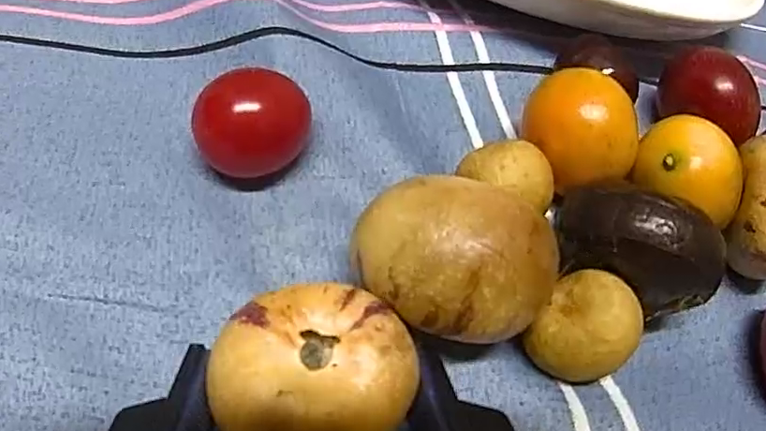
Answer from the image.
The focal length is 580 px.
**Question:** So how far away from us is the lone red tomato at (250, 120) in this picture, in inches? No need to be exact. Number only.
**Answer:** 6

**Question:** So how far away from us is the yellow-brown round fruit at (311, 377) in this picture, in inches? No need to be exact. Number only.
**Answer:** 4

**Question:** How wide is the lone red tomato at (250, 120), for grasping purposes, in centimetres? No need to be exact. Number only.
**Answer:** 3

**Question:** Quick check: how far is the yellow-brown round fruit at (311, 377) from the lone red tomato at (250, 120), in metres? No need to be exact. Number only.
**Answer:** 0.07

